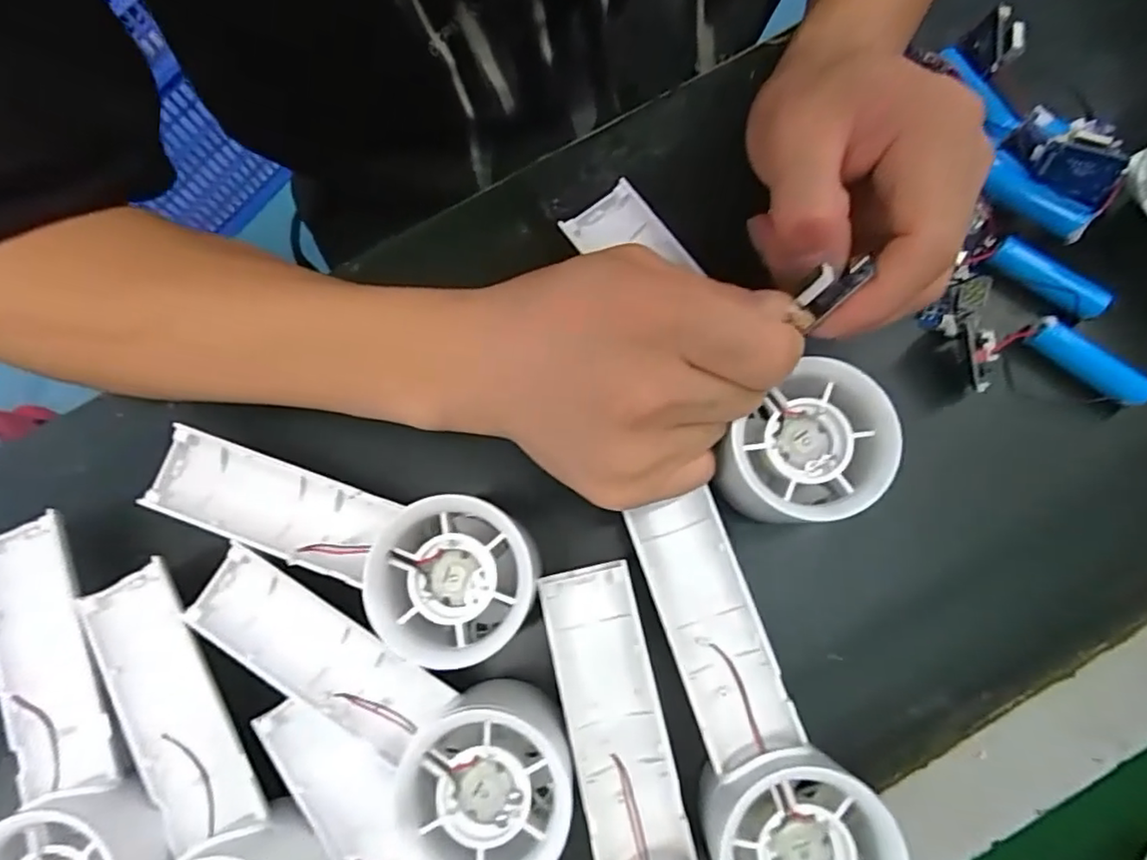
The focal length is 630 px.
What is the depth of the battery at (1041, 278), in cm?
26.7
